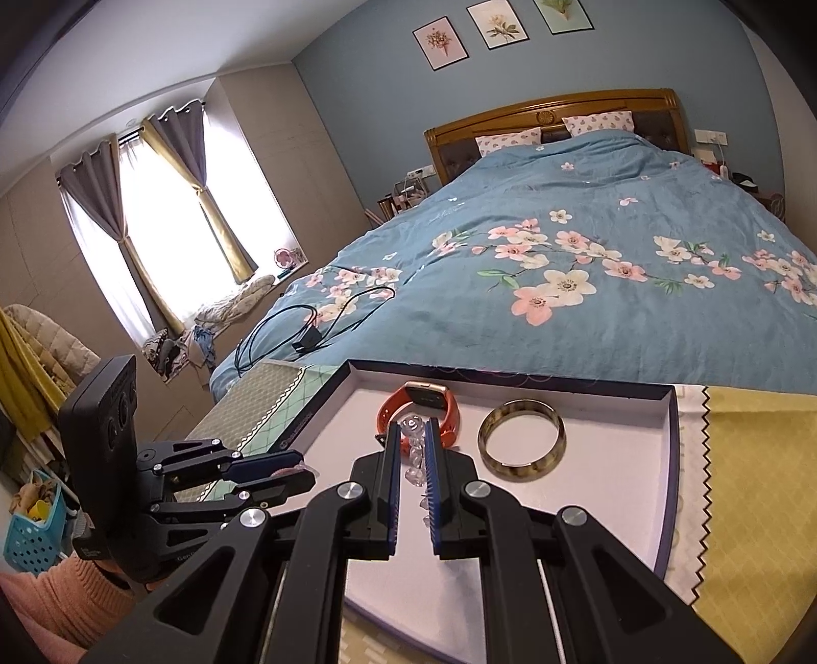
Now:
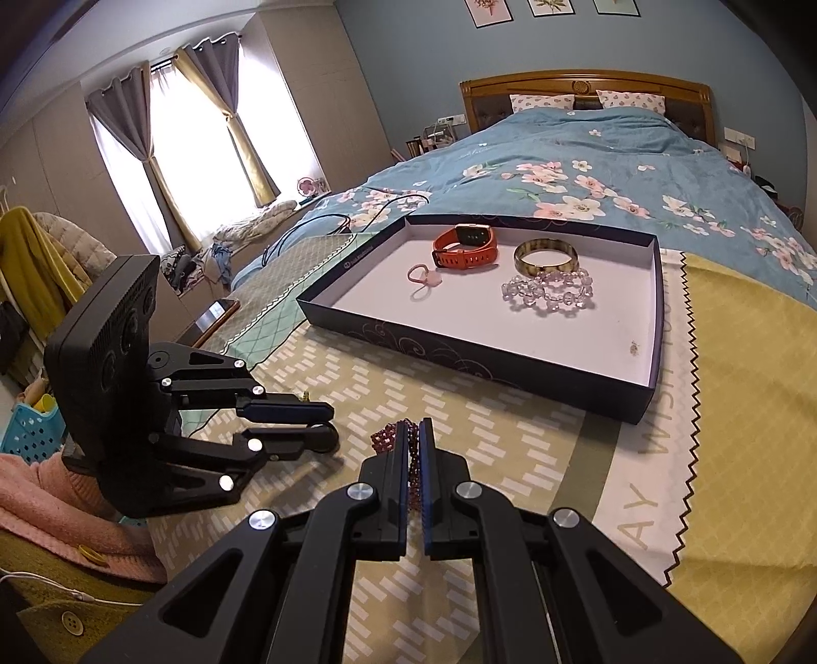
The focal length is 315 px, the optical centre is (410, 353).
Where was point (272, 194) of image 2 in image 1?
[250, 269]
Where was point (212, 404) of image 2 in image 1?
moved
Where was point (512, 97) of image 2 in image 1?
[478, 140]
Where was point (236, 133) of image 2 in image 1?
[208, 207]
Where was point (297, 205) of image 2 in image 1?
[276, 279]
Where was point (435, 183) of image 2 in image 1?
[405, 257]
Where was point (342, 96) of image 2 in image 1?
[309, 160]
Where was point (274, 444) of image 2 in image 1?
moved
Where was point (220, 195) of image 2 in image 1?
[198, 274]
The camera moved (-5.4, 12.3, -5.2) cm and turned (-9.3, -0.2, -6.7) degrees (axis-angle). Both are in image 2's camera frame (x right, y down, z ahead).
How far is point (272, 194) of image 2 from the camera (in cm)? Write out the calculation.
In image 1: (250, 269)
Lens distortion: too large to triangulate
Depth ≈ 215.9 cm
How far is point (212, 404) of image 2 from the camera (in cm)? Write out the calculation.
In image 1: it moved, so can't triangulate
Depth ≈ 16.8 cm
